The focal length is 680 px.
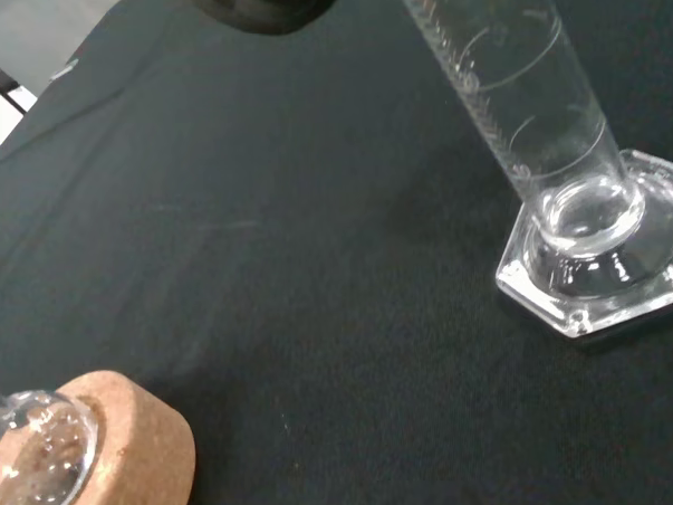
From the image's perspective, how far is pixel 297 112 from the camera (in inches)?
14.63

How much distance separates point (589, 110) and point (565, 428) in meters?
0.076

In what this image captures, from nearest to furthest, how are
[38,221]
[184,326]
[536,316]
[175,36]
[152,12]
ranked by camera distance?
[536,316], [184,326], [38,221], [175,36], [152,12]

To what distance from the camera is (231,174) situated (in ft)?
1.208

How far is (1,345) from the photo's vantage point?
0.397 meters

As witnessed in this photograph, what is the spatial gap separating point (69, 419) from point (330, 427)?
0.086 metres

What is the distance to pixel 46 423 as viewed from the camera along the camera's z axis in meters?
0.221

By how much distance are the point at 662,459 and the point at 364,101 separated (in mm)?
229

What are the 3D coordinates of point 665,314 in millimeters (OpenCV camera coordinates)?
(81, 15, 169)

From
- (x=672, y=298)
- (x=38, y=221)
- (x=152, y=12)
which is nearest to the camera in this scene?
(x=672, y=298)

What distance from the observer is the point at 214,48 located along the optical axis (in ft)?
1.748

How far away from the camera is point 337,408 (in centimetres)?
21.4

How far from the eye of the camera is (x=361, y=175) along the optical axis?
11.52 inches

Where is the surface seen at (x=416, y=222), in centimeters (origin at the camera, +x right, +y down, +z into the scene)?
(3.0, -1.1, 25.0)

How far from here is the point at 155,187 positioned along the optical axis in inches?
16.54

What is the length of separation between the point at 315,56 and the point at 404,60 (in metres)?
0.087

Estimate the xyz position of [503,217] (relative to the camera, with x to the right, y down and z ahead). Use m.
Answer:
(0.055, -0.012, 0.225)

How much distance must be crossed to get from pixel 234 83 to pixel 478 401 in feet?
1.083

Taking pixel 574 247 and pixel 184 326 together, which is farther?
pixel 184 326

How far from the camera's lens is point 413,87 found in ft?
1.032

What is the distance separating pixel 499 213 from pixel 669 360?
0.262 feet

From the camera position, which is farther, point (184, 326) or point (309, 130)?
point (309, 130)

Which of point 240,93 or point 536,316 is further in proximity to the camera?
point 240,93
